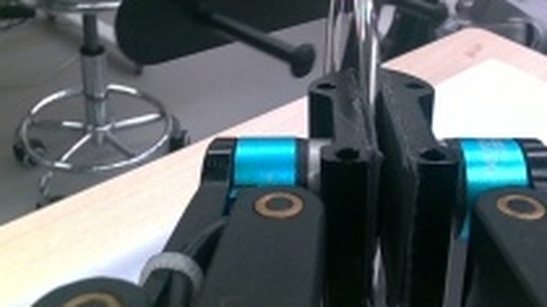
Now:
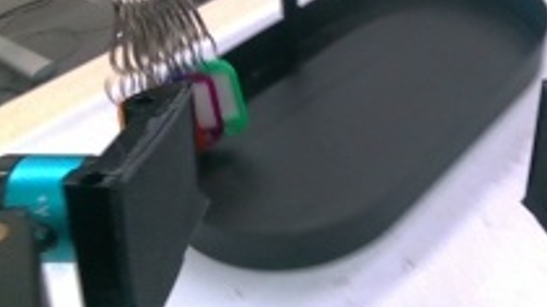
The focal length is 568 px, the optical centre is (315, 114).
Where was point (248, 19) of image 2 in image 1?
hidden
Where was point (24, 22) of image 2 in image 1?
out of view
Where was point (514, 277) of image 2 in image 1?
out of view
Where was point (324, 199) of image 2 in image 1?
out of view
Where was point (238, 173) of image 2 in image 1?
out of view
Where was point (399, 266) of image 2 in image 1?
out of view
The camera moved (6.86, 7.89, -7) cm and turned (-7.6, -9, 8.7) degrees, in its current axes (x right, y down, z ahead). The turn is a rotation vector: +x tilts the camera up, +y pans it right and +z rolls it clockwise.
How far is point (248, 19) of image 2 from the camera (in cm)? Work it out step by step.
In image 1: hidden, so can't triangulate
Estimated depth ≈ 48.6 cm
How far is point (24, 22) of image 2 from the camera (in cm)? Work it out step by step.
In image 1: out of view, so can't triangulate
Estimated depth ≈ 178.0 cm
